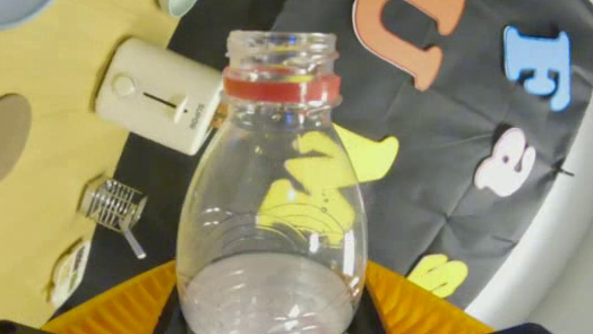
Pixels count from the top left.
**Question:** The point at 393,96 closer than 50 centimeters to the lens? Write 1 for yes and 0 for no.
**Answer:** 0

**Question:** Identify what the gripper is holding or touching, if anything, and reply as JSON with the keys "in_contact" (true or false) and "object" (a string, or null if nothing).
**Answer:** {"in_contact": true, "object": "clear bottle"}

**Question:** In terms of distance from the camera, does the point at 525,75 exceed the point at 54,272? Write 1 for yes and 0 for no.
**Answer:** 1

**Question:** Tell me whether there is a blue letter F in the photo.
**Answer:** Yes, there is a blue letter F on the dark surface.

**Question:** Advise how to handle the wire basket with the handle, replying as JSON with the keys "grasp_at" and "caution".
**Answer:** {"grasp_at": "the handle", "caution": "Grip gently and avoid squeezing the thin wires, which could bend or snag."}

**Question:** The point at 487,197: how much farther than the point at 278,215?
**Answer:** 101 centimeters

**Question:** Which is farther away in this picture, the cream toaster-like box at 159,94 or the point at 63,256?
**Answer:** the point at 63,256

